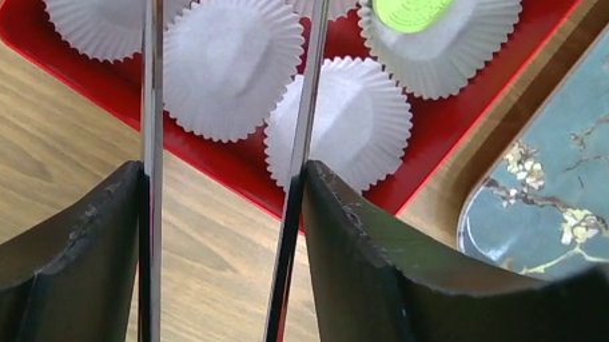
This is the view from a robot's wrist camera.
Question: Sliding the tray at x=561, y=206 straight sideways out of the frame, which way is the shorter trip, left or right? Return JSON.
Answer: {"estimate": "right"}

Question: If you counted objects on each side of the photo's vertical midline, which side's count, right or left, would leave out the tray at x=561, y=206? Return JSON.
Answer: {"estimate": "left"}

